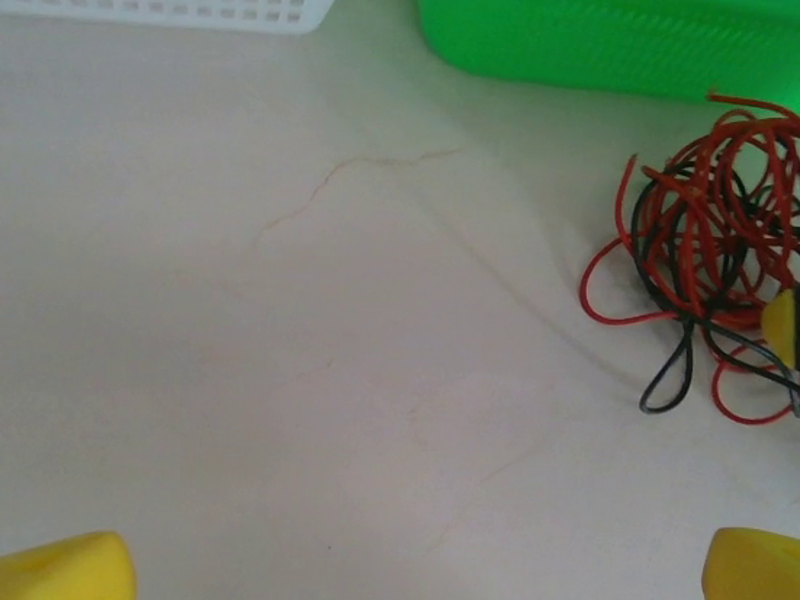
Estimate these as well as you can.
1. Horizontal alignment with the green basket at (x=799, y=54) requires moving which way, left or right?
right
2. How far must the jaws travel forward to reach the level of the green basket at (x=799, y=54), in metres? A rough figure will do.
0.27m
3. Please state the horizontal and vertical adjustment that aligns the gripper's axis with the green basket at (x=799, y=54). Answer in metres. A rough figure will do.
right: 0.21m, up: 0.08m
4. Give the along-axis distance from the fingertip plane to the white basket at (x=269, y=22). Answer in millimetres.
252mm
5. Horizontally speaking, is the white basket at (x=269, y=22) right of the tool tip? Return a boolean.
false
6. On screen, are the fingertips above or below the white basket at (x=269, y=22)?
below
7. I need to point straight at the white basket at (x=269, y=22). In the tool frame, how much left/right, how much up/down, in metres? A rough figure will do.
left: 0.07m, up: 0.10m
